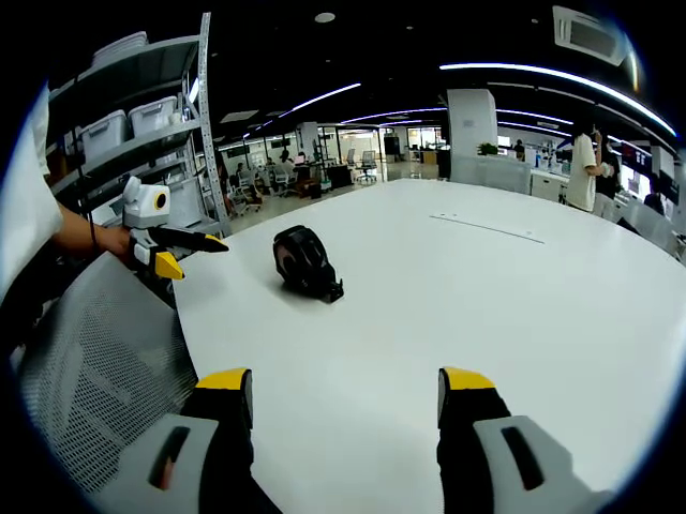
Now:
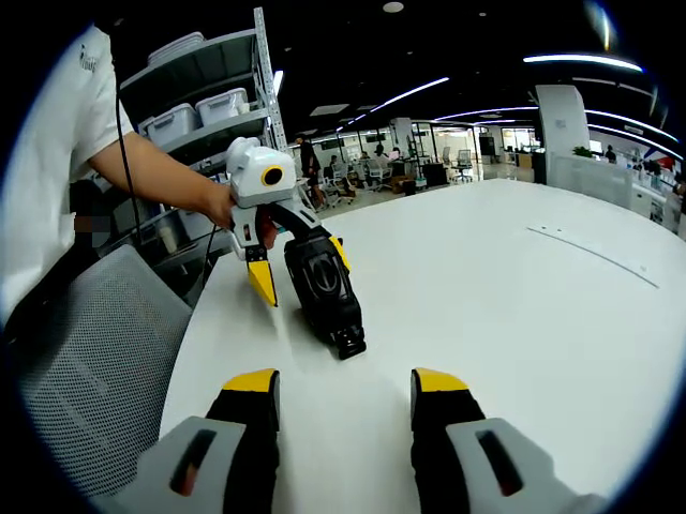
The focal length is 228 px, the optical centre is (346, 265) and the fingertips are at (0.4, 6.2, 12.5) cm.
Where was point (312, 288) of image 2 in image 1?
[308, 261]
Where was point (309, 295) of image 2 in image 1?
[302, 266]
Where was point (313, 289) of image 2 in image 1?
[308, 261]
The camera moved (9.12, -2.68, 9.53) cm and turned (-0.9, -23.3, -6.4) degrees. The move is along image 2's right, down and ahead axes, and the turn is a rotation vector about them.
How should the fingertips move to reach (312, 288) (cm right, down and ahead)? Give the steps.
Same point in image 1: (308, 261)
Lens distortion: small
Without the rotation = (308, 261) rotated by (0.9, 23.3, 6.4) degrees = (403, 258)
Shift in x = 403 - 312 = 91 px
Pixels from centre = 403 - 346 = 57 px
Depth = (focal length · move right - pixels from centre · move ahead) / shift = (228 · 9.12 - 57 · 9.53) / 91 = (2079.36 - 543.21) / 91 = 1536.15 / 91 = 16.9 cm
Right of the camera = (x - centre x) · depth / focal length = (312 - 346) · 16.9 / 228 = -2.5 cm
Down from the camera = (y - centre y) · depth / focal length = (288 - 265) · 16.9 / 228 = 1.7 cm
Offset = (right, down, depth) - fingertips = (-2.5, 1.7, 16.9) - (0.4, 6.2, 12.5) = (-2.9, -4.5, 4.4) cm
Between the fingers? no
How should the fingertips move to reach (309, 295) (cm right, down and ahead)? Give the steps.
Same point in image 1: (302, 266)
Lens distortion: small
Without the rotation = (302, 266) rotated by (0.9, 23.3, 6.4) degrees = (396, 263)
Shift in x = 396 - 309 = 87 px
Pixels from centre = 396 - 346 = 50 px
Depth = (focal length · move right - pixels from centre · move ahead) / shift = (228 · 9.12 - 50 · 9.53) / 87 = (2079.36 - 476.5) / 87 = 1602.86 / 87 = 18.4 cm
Right of the camera = (x - centre x) · depth / focal length = (309 - 346) · 18.4 / 228 = -3.0 cm
Down from the camera = (y - centre y) · depth / focal length = (295 - 265) · 18.4 / 228 = 2.4 cm
Offset = (right, down, depth) - fingertips = (-3.0, 2.4, 18.4) - (0.4, 6.2, 12.5) = (-3.4, -3.8, 5.9) cm
Between the fingers? no
